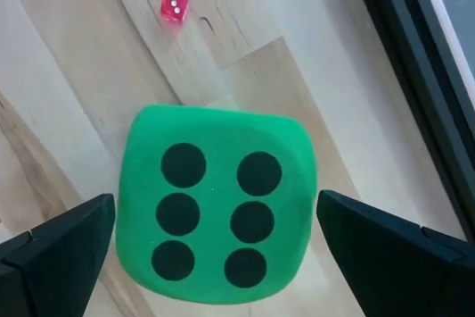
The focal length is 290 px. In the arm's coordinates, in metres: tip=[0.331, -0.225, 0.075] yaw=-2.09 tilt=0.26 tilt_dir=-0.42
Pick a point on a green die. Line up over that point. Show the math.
Green die: pixel (217, 179)
Spot straight below the gripper: (223, 209)
Gap right in the image ≈ -0.002 m
Gap up in the image ≈ 0.012 m
Image right, in the arm's axes = (cos(yaw), sin(yaw)) = (cos(-2.09), sin(-2.09)) = (-0.496, -0.868)
Image up, in the arm's axes = (-sin(yaw), cos(yaw)) = (0.868, -0.496)
Move = gap right * image right + gap up * image up = -0.002 * (-0.496, -0.868) + 0.012 * (0.868, -0.496) = (0.011, -0.004) m
New position = tip + move = (0.331, -0.225) + (0.011, -0.004) = (0.342, -0.229) m
Distance to move = sqrt(0.011^2 + (-0.004)^2) = 0.012 m
Lined up before moving (within 0.02 m)? 0.012 < 0.02, so yes
